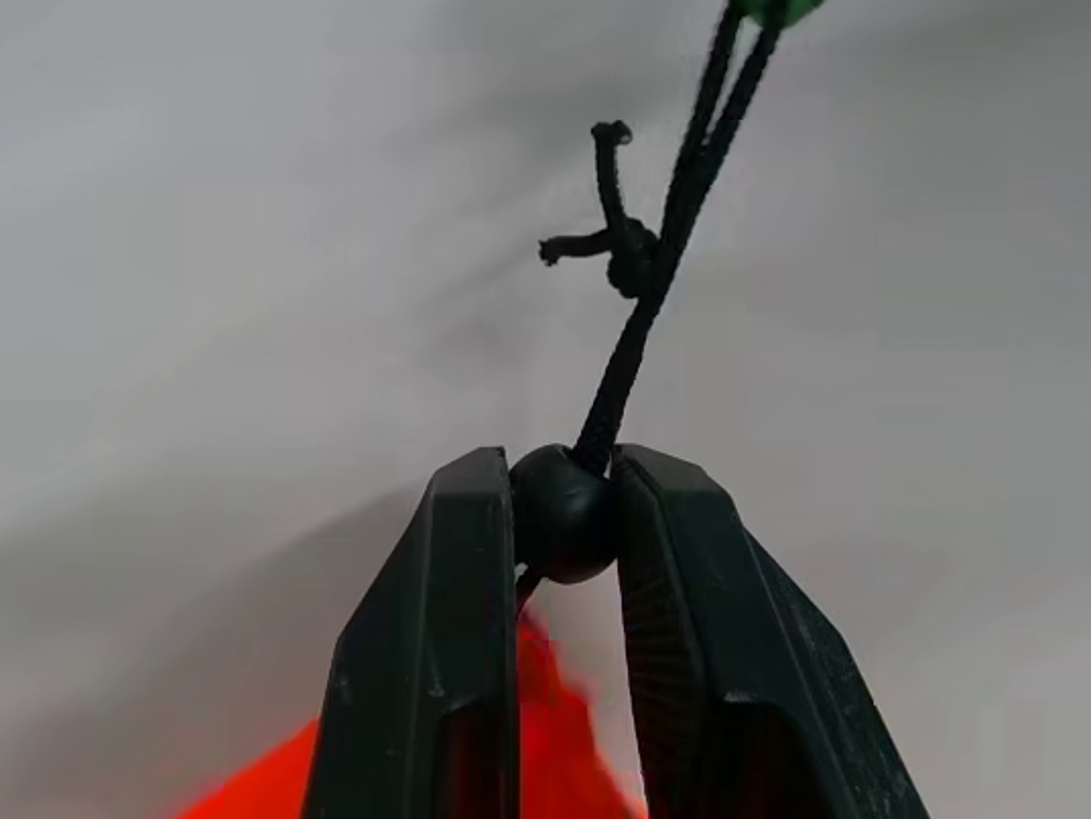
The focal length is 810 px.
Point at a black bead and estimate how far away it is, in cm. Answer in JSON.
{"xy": [563, 515], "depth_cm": 9.3}
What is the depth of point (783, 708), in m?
0.060
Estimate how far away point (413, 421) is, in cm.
12.9
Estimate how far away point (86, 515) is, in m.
0.131
